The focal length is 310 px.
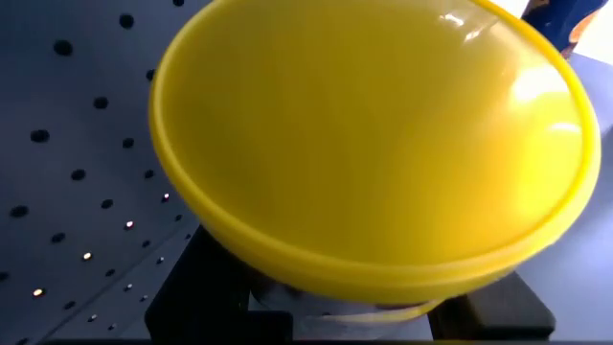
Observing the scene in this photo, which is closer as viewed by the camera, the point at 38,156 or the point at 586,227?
the point at 38,156

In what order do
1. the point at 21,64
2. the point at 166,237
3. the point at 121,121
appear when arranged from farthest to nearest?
the point at 166,237 > the point at 121,121 > the point at 21,64

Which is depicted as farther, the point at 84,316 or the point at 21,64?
the point at 84,316

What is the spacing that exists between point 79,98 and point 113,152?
32 millimetres

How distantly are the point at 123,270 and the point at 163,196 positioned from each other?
0.054 m

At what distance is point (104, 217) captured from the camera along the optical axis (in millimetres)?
170

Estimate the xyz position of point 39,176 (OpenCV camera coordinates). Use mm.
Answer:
(-120, -1, 136)

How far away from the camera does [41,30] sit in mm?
113

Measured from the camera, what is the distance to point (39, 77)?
120 millimetres

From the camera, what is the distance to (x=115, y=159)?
0.521 feet

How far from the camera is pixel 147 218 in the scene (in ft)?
0.633

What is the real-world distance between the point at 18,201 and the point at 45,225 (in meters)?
0.018

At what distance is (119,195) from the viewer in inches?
6.71

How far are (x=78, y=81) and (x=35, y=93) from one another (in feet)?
0.050

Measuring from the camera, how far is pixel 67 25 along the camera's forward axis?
4.66 inches

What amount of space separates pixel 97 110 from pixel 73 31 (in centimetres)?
3.4

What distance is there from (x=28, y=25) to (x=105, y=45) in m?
0.025

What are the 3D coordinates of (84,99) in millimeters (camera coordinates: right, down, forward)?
(-99, -35, 135)

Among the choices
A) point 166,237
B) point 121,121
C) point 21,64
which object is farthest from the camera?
point 166,237

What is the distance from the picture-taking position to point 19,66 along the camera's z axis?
114mm

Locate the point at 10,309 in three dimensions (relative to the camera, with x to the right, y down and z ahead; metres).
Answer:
(-0.148, 0.064, 0.153)

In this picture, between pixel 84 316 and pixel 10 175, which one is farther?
pixel 84 316

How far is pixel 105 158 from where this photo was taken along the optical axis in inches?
6.09
